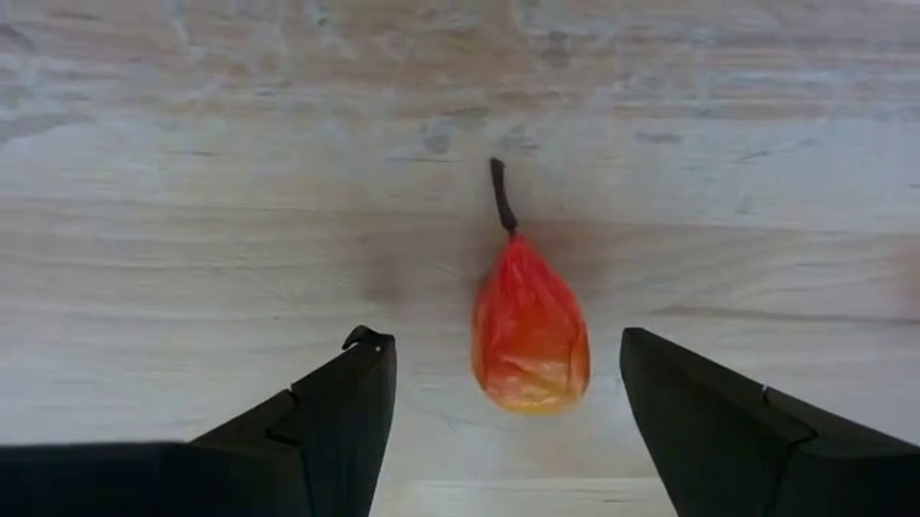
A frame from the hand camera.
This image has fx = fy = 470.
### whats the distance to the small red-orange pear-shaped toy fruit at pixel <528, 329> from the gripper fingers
Straight-line range from the fingertips to the small red-orange pear-shaped toy fruit at pixel <528, 329>: 0.020 metres.

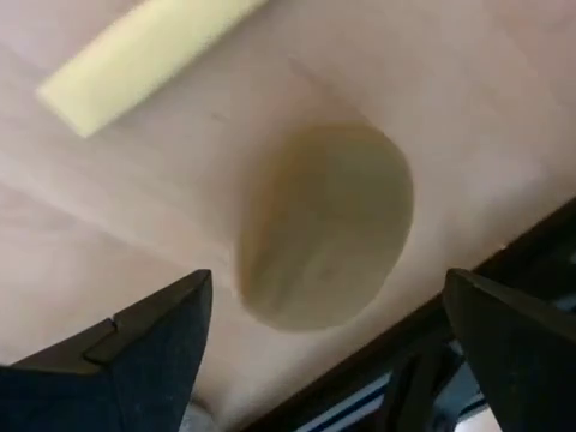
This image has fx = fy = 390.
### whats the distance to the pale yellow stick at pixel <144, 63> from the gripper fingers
Straight-line range from the fingertips to the pale yellow stick at pixel <144, 63>: 0.079 metres.

